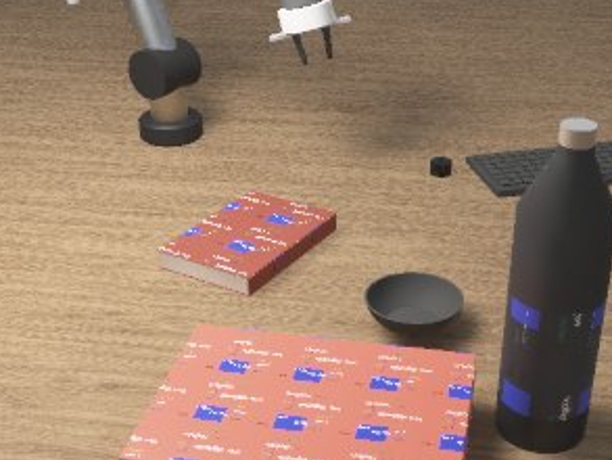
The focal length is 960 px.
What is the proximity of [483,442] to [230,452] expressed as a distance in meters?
0.25

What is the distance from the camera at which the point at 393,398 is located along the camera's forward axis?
870 millimetres

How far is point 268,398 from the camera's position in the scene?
87.5cm

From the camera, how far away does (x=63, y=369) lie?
1024mm

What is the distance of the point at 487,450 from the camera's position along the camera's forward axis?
2.913 ft

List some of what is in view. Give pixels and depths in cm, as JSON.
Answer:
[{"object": "box", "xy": [308, 438], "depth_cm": 82.3}, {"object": "bottle", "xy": [556, 297], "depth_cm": 80.4}, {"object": "bowl", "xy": [414, 302], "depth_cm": 111.4}]

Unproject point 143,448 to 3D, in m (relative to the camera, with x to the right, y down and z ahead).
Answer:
(-0.139, 0.187, 0.817)

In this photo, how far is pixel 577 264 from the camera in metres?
0.79

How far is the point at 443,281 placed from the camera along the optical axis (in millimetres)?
1102

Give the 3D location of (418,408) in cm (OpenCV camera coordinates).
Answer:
(10.2, 16.2, 85.5)

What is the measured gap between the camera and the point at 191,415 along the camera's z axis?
85.6cm

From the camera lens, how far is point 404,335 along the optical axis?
106.5cm
